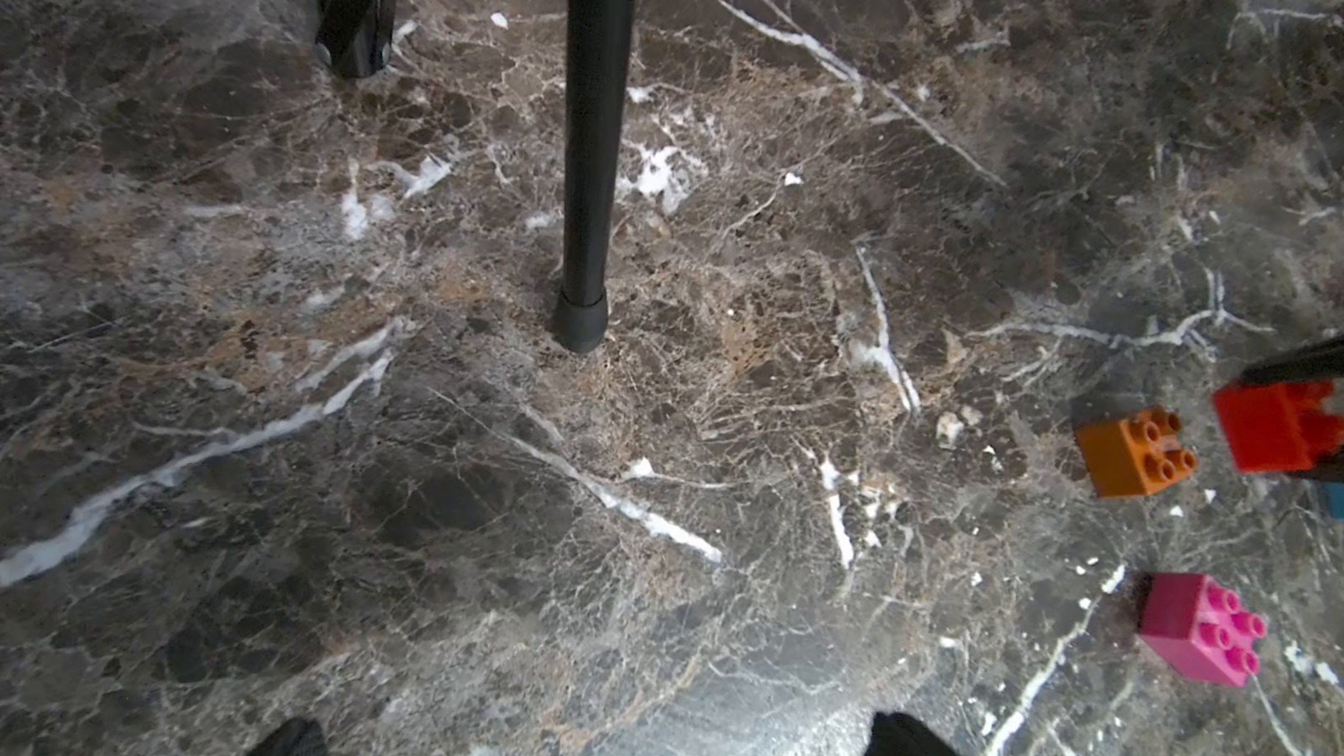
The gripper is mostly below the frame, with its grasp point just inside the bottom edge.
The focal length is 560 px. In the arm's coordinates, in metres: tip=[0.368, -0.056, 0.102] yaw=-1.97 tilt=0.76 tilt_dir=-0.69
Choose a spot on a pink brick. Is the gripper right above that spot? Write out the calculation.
Pink brick: at (1199, 629)
Spot straight below the gripper: (517, 665)
Error right in the picture ≈ 0.283 m
Error up in the picture ≈ 0.002 m
Picture right, in the arm's axes = (cos(yaw), sin(yaw)) = (cos(-1.97), sin(-1.97)) = (-0.389, -0.921)
Picture up, in the arm's axes = (-sin(yaw), cos(yaw)) = (0.921, -0.389)
Move = error right × picture right + error up × picture up = 0.283 × (-0.389, -0.921) + 0.002 × (0.921, -0.389) = (-0.108, -0.261) m
Target = tip + move = (0.368, -0.056) + (-0.108, -0.261) = (0.260, -0.317) m
Distance to move = √((-0.108)² + (-0.261)²) = 0.282 m
Lined up (within 0.02 m)? 0.282 ≥ 0.02, so no
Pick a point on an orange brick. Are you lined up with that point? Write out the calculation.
Orange brick: at (1132, 452)
Spot straight below the gripper: (517, 665)
Error right in the picture ≈ 0.266 m
Error up in the picture ≈ 0.073 m
Picture right, in the arm's axes = (cos(yaw), sin(yaw)) = (cos(-1.97), sin(-1.97)) = (-0.389, -0.921)
Picture up, in the arm's axes = (-sin(yaw), cos(yaw)) = (0.921, -0.389)
Move = error right × picture right + error up × picture up = 0.266 × (-0.389, -0.921) + 0.073 × (0.921, -0.389) = (-0.036, -0.273) m
Target = tip + move = (0.368, -0.056) + (-0.036, -0.273) = (0.332, -0.329) m
Distance to move = √((-0.036)² + (-0.273)²) = 0.275 m
Lined up (within 0.02 m)? 0.275 ≥ 0.02, so no
